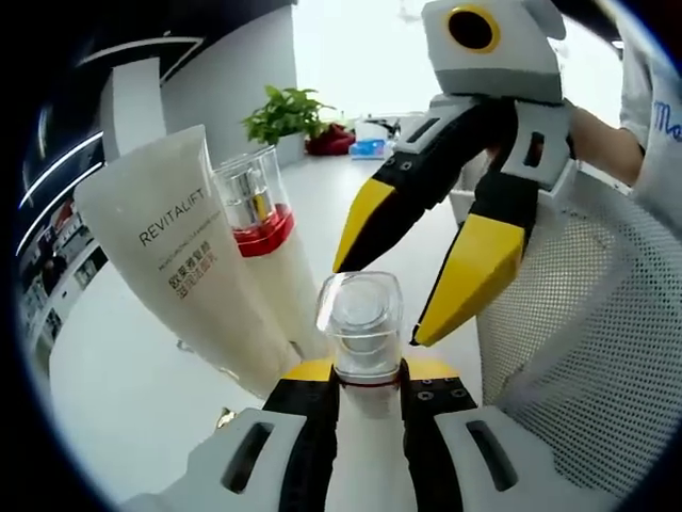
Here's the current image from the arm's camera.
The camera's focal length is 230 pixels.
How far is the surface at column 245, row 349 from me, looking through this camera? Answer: 8.5cm
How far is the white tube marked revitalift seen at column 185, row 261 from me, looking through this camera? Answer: 5.9cm
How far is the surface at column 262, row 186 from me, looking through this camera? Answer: 10.2cm
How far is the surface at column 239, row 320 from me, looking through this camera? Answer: 8.2cm
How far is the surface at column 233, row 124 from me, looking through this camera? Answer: 189.3cm
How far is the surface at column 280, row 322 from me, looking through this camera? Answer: 12.3cm
